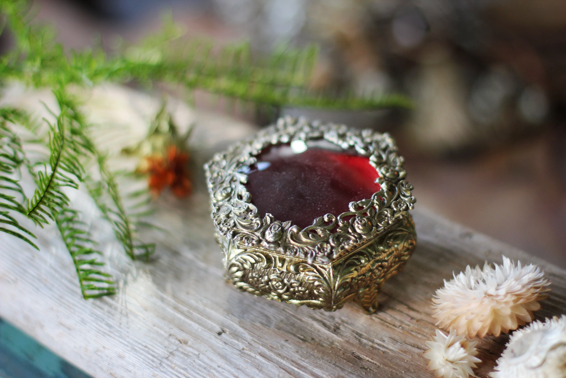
| the dried white strawflower at (490, 299) depth (from camera) | 23.2 centimeters |
| the gold filigree border at (323, 228) distance to camera | 23.9 centimeters |
| the dried white strawflower at (490, 299) length | 4.7 centimeters |
| Euclidean distance the gold filigree border at (323, 228) to the dried orange flower at (164, 157) | 11.6 centimeters |
| the antique jewelry box at (313, 212) measured width | 8.7 centimeters |
| farther target (the antique jewelry box at (313, 212), the dried orange flower at (164, 157)) | The dried orange flower |
| the gold filigree border at (323, 228) real-world length | 8.3 centimeters |
